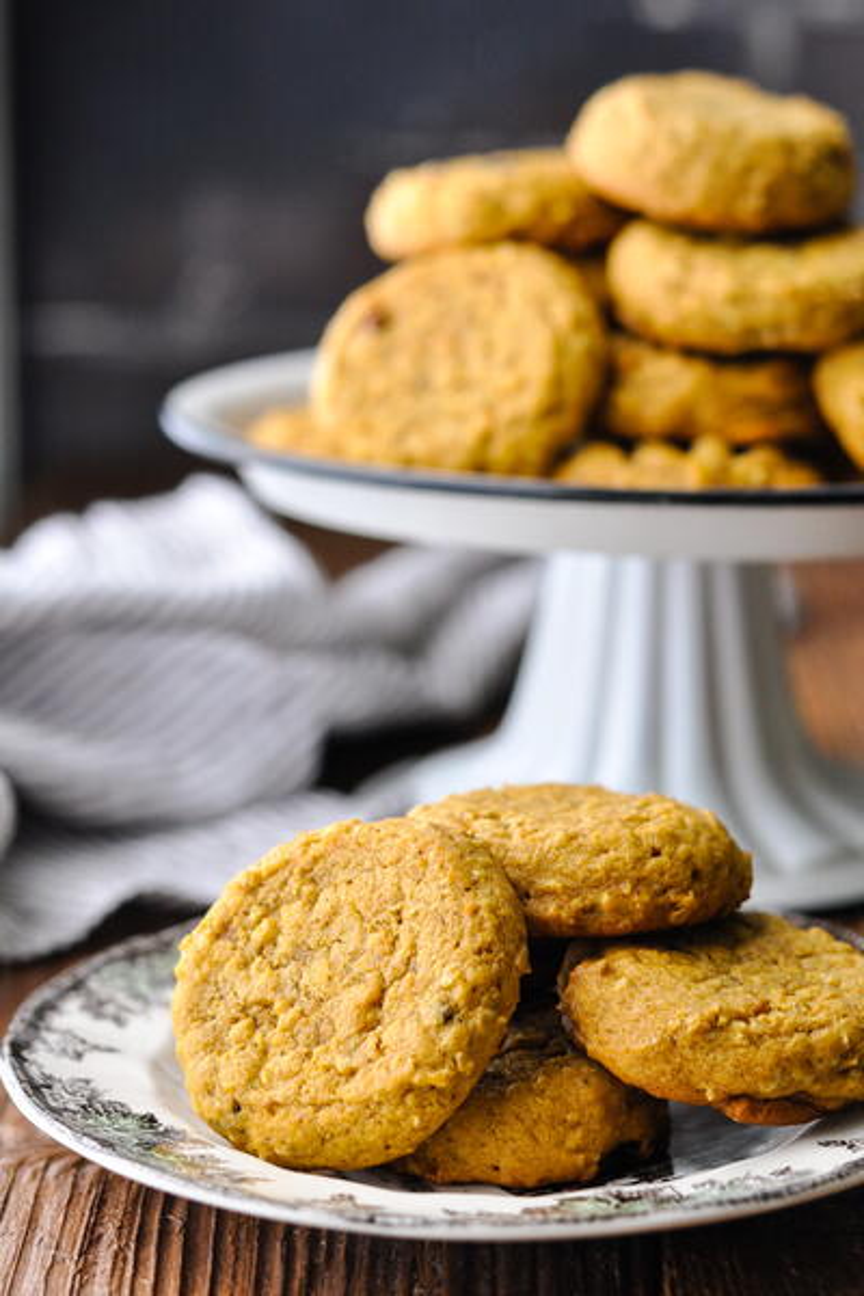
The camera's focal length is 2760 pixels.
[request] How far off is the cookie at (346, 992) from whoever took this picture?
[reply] Around 488 millimeters.
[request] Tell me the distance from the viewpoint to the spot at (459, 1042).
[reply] Around 472 millimeters.
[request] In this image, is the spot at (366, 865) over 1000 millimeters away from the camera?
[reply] No.
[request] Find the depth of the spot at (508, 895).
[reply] Around 488 millimeters.
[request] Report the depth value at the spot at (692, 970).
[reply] Around 494 millimeters.
